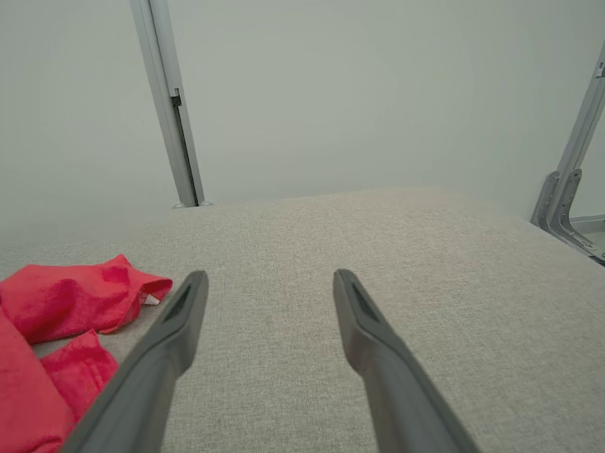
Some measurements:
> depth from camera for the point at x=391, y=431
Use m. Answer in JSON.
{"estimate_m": 0.061}
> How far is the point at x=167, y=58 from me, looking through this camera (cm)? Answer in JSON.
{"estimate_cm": 64.5}
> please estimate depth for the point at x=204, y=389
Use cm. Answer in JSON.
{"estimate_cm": 18.2}
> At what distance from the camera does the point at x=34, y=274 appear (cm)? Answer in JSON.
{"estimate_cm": 21.5}
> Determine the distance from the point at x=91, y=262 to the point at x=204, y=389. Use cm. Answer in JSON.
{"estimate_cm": 21.5}
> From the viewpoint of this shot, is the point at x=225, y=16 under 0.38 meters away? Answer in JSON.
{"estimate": false}
